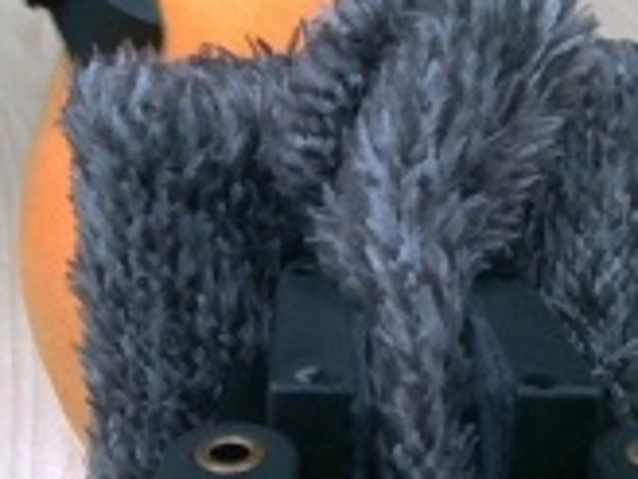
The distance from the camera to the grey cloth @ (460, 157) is 84 millimetres.
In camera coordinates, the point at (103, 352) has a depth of 88 millimetres.
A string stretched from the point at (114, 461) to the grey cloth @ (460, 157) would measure 49 millimetres.
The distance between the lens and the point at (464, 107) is 84 millimetres.
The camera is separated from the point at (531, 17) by 85 millimetres.
